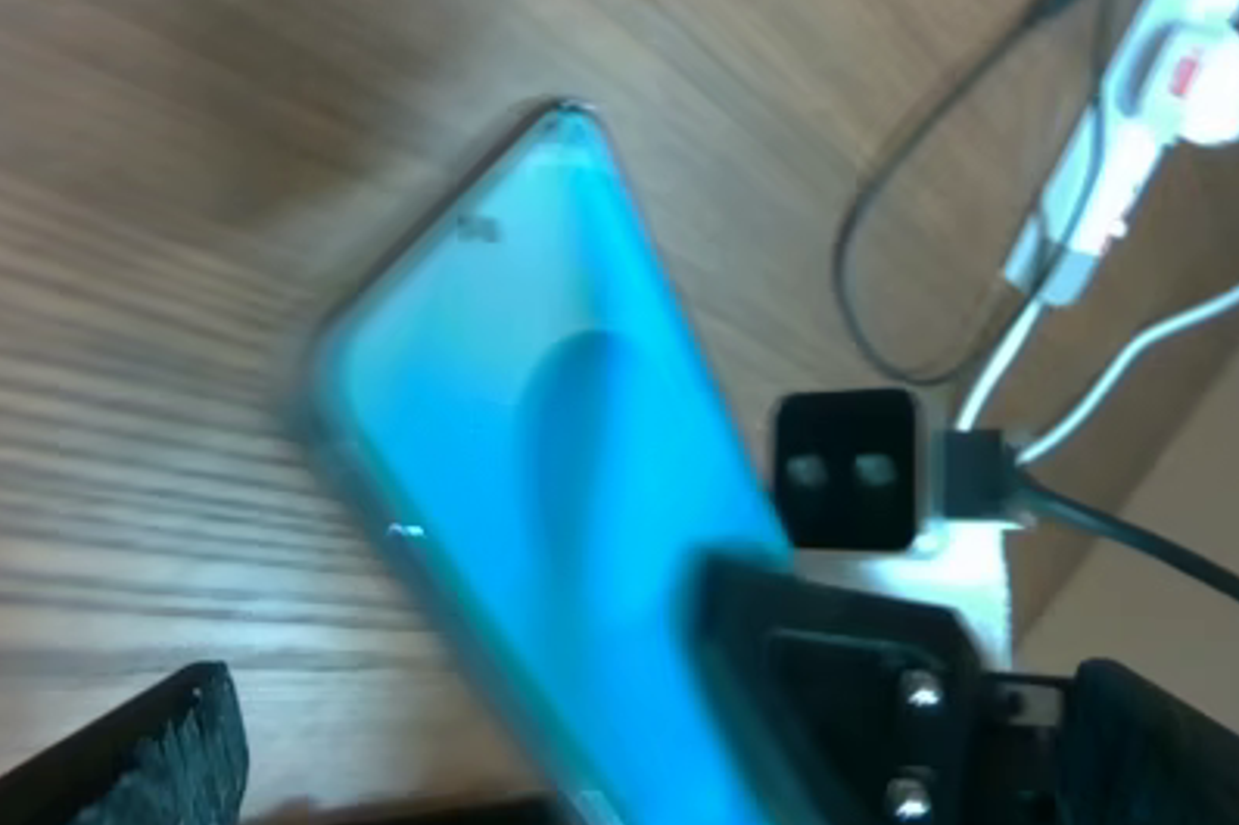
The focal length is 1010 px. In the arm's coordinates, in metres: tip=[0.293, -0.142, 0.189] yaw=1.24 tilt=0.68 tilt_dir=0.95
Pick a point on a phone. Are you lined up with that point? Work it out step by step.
Phone: pixel (521, 431)
Spot straight below the gripper: (104, 72)
Error right in the picture ≈ 0.017 m
Error up in the picture ≈ -0.011 m
Picture right, in the arm's axes = (cos(yaw), sin(yaw)) = (cos(1.24), sin(1.24)) = (0.325, 0.946)
Picture up, in the arm's axes = (-sin(yaw), cos(yaw)) = (-0.946, 0.325)
Move = error right * picture right + error up * picture up = 0.017 * (0.325, 0.946) + (-0.011) * (-0.946, 0.325) = (0.016, 0.013) m
Goal = tip + move = (0.293, -0.142) + (0.016, 0.013) = (0.309, -0.129) m
Length of the move = sqrt(0.016^2 + 0.013^2) = 0.021 m
Lined up (within 0.02 m)? 0.021 >= 0.02, so no
